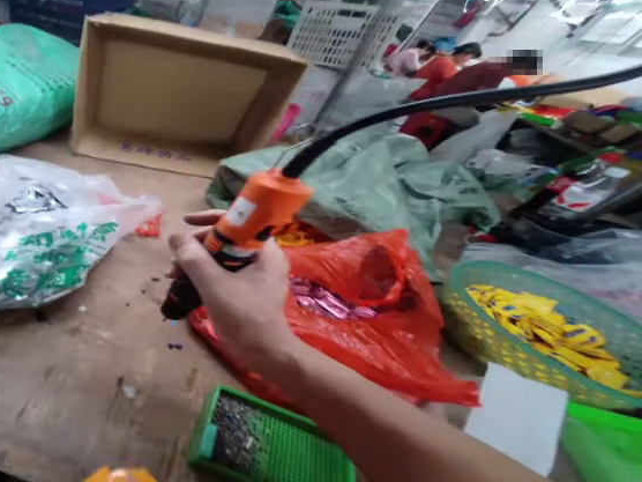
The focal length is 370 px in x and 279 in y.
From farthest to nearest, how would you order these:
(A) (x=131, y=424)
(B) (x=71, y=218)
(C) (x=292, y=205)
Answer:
1. (B) (x=71, y=218)
2. (A) (x=131, y=424)
3. (C) (x=292, y=205)

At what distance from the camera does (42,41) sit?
74.2 cm

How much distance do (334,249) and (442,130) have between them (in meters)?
3.436

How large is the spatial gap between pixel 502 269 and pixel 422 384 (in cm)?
47.5

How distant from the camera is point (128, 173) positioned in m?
0.688

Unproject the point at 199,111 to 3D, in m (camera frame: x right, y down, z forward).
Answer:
(-0.295, -0.472, 0.961)

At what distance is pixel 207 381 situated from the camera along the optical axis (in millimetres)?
413

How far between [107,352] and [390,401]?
0.894ft

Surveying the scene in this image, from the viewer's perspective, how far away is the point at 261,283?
0.268 meters

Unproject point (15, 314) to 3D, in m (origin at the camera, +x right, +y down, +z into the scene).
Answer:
(-0.328, 0.121, 0.332)

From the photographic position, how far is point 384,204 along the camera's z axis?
73.2 cm

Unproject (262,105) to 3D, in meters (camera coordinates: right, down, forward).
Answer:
(-0.106, -0.377, 0.792)

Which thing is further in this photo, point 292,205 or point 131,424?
point 131,424

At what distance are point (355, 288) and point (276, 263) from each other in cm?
25.6

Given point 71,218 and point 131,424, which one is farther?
point 71,218

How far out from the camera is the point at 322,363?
0.282 metres

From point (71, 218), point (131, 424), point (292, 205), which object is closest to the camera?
point (292, 205)

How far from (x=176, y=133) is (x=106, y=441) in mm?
922

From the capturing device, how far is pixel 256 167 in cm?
60.3

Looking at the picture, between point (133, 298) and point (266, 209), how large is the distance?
0.333 metres

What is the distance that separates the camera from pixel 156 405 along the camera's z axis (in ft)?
1.180

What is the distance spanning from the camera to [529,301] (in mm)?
823
